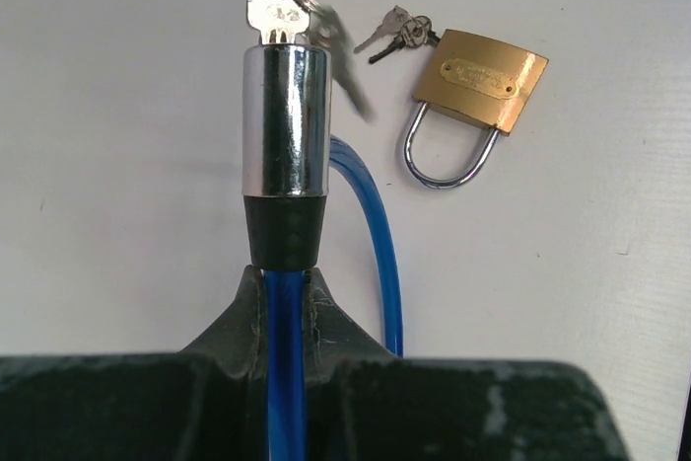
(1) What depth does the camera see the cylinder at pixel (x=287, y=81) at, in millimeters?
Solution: 108 mm
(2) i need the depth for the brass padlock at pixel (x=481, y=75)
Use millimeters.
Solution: 265 mm
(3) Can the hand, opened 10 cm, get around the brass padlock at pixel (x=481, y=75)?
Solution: yes
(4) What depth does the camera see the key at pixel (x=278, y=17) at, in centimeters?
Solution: 11.7 cm
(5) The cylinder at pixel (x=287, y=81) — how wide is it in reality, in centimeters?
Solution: 2.3 cm
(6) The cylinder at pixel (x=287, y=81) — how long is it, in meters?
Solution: 0.038 m
